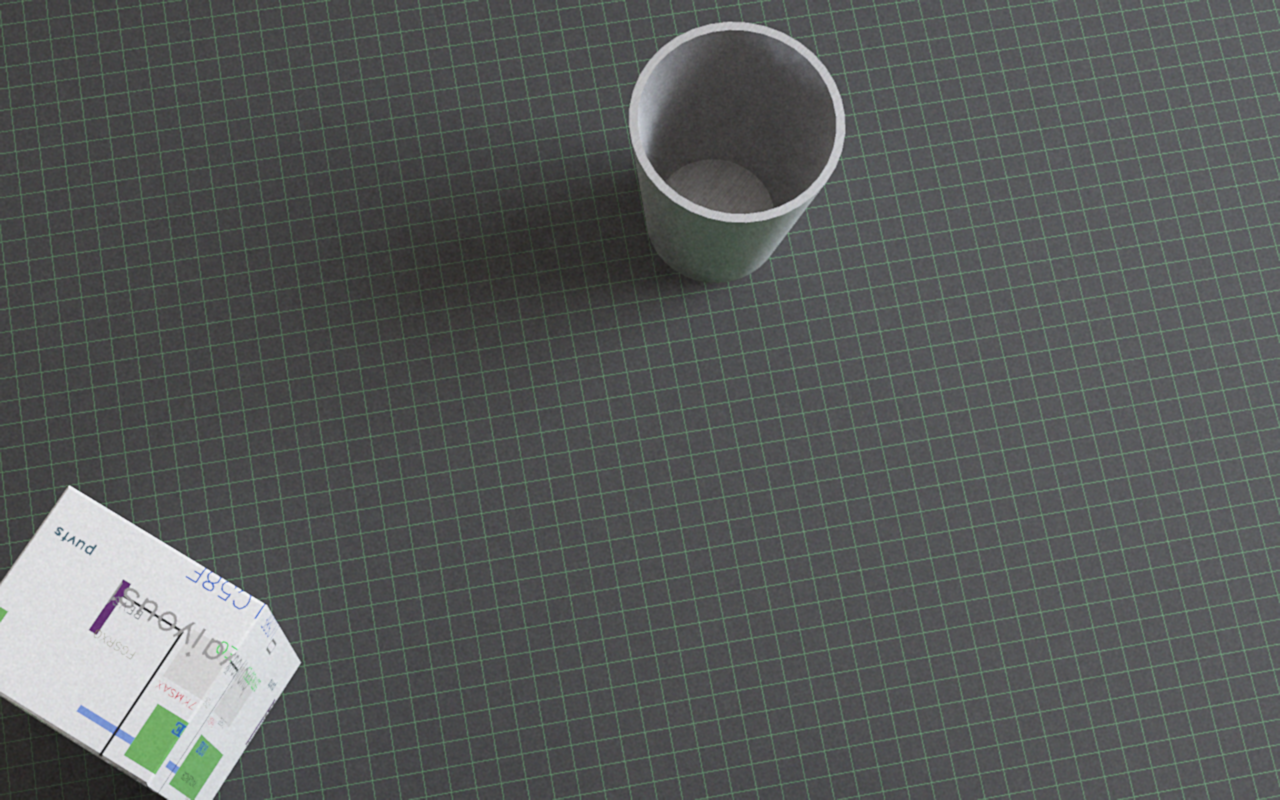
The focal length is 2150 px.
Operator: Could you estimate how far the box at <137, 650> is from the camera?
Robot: approximately 0.686 m
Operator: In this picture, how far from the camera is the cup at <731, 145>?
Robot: approximately 0.852 m
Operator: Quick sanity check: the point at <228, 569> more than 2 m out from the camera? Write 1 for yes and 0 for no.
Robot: 0
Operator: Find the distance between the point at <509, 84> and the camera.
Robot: approximately 0.872 m
